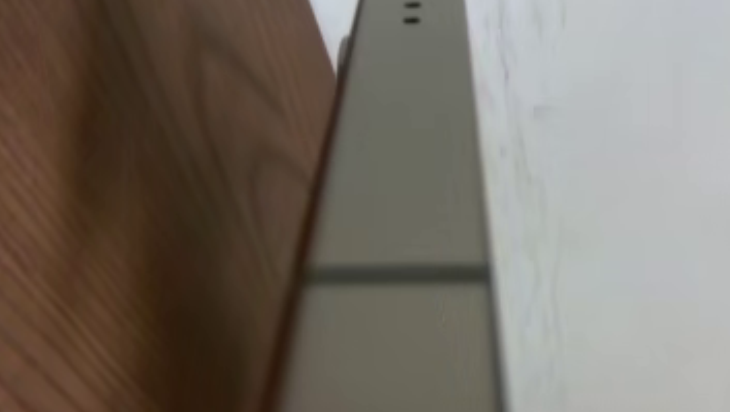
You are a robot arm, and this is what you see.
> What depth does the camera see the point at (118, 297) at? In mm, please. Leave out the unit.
382
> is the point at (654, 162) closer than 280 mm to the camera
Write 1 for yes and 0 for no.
0
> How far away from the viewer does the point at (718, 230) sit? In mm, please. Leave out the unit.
463
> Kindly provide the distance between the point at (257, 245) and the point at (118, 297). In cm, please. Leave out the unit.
11.4
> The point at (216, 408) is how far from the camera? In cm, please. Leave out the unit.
46.6
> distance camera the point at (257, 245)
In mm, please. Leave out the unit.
476
